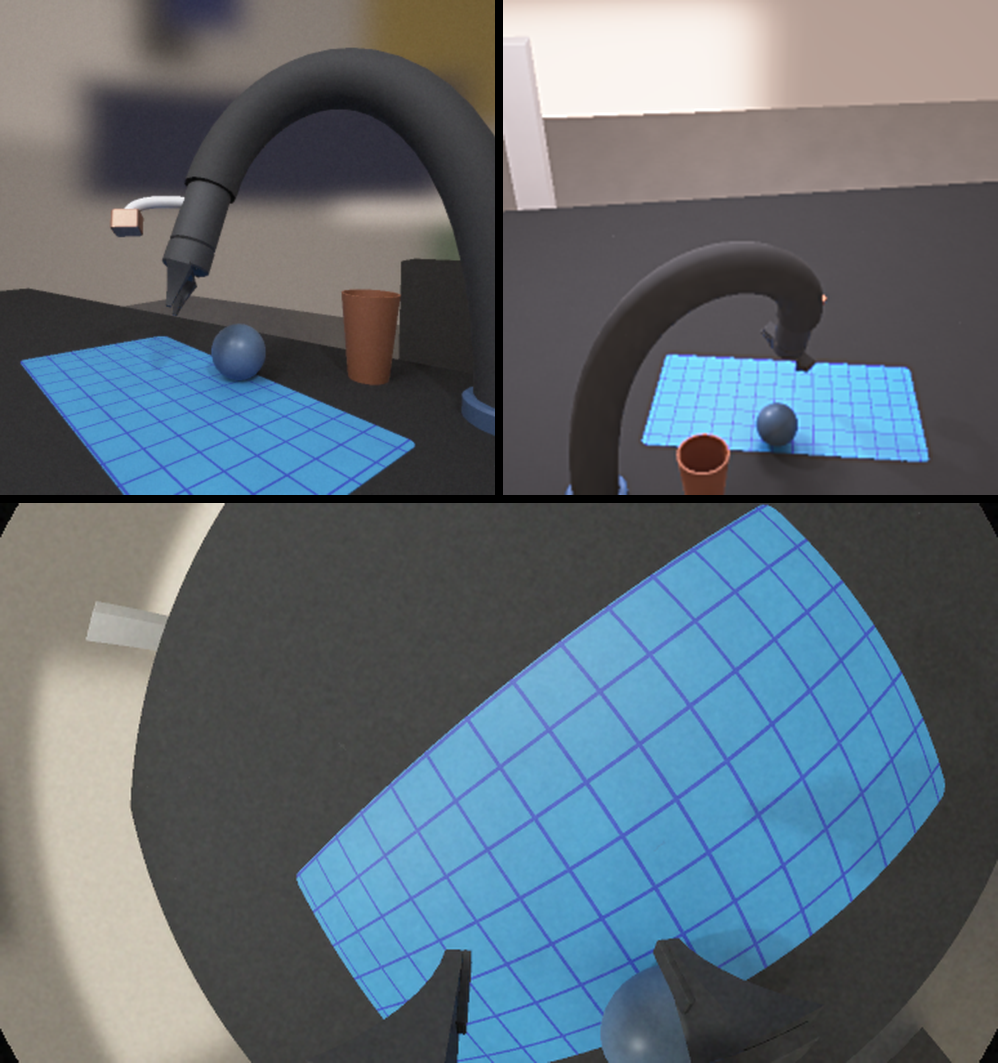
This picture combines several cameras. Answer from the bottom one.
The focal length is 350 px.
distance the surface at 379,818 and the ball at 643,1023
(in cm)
Roughly 20 centimetres

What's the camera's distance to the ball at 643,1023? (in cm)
Roughly 11 centimetres

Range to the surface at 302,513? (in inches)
Roughly 10 inches

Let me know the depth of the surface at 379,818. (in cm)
Roughly 22 centimetres

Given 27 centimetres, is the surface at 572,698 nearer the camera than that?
Yep

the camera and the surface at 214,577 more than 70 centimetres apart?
Nope

